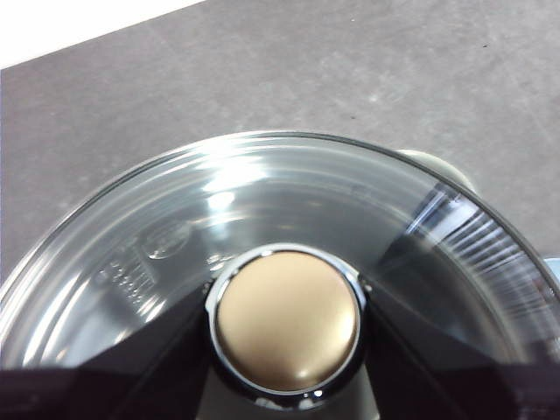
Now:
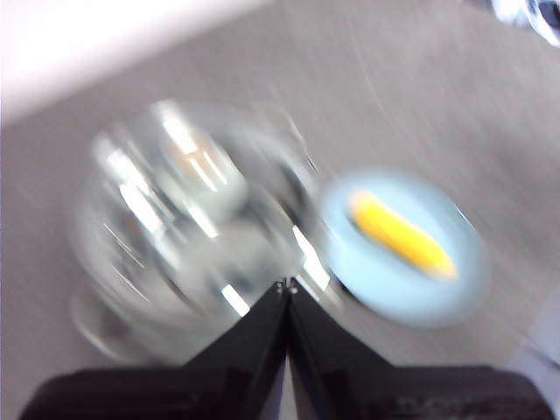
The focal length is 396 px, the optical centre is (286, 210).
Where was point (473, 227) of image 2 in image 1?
out of view
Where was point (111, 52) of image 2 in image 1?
out of view
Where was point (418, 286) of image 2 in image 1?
out of view
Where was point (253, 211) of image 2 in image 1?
hidden
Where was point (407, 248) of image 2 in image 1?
out of view
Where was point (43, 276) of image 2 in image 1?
out of view
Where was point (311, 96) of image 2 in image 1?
[418, 82]
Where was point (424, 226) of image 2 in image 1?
out of view
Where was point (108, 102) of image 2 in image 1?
[106, 66]
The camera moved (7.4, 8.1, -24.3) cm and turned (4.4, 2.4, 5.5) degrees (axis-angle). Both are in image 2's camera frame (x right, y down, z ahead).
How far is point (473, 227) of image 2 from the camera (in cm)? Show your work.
Same point in image 1: out of view, so can't triangulate
Depth by eye ≈ 53.4 cm
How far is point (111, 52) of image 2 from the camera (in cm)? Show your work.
Same point in image 1: out of view, so can't triangulate
Depth by eye ≈ 74.3 cm
